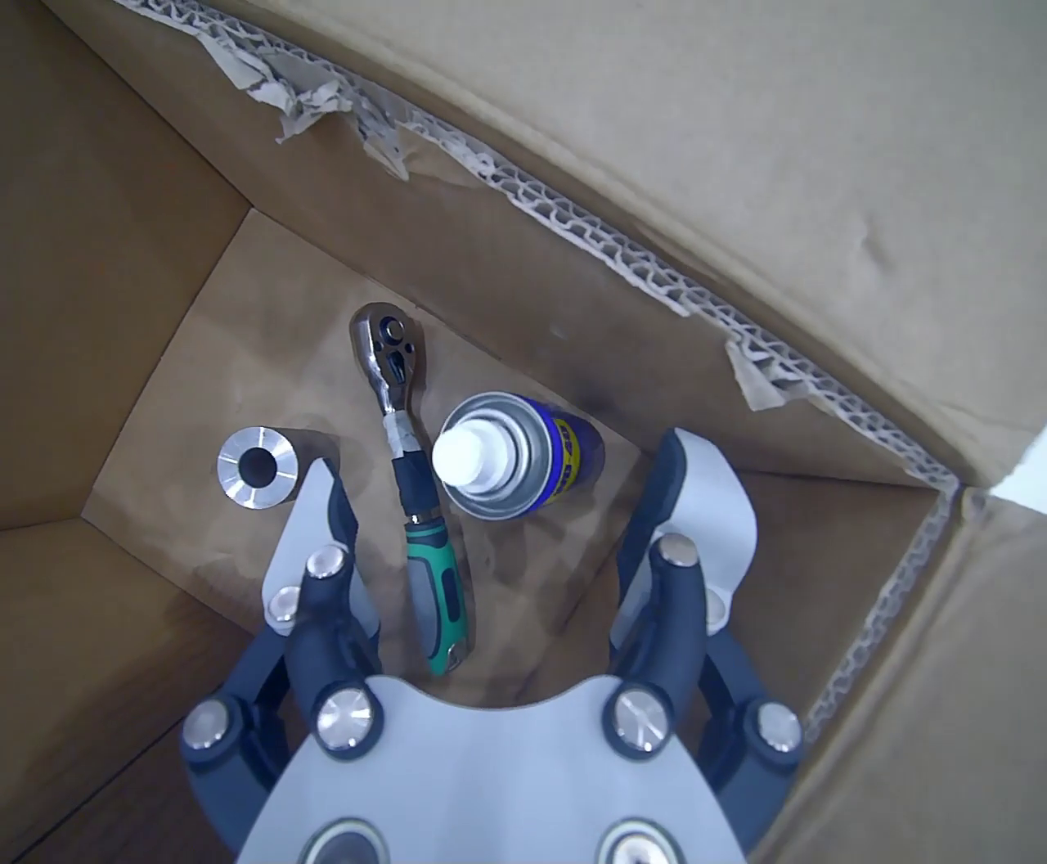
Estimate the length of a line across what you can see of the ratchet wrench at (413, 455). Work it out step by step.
Real size ≈ 18.9 cm
Opposite edges: (379, 302), (461, 662)
Size in the image = √((461 − 379)² + (662 − 302)²) = 369 px
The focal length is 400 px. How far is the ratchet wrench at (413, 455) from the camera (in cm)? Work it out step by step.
Distance = focal length × real size ÷ size in the image = 400 × 18.9 ÷ 369 = 20.5 cm
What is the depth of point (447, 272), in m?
0.15
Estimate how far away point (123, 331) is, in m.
0.19
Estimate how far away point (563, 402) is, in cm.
22.9
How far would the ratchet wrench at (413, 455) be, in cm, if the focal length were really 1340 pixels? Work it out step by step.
Distance = focal length × real size ÷ size in the image = 1340 × 18.9 ÷ 369 = 68.6 cm
